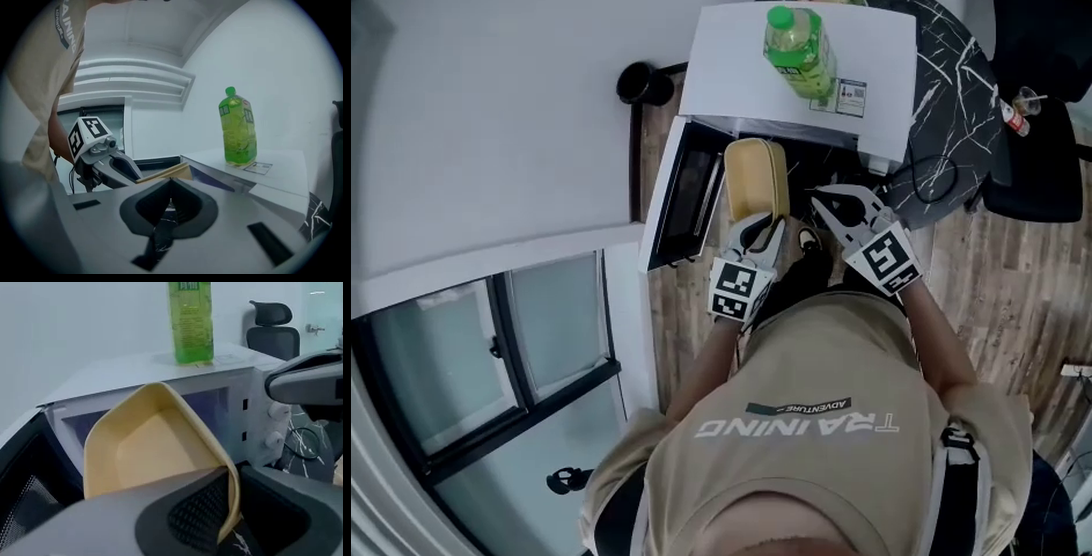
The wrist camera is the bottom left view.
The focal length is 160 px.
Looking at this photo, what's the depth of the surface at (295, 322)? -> 34.3 inches
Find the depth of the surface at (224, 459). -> 4.3 inches
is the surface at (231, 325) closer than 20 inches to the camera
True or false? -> false
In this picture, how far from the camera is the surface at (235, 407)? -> 10.9 inches
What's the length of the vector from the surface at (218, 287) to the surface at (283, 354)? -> 23.0 inches
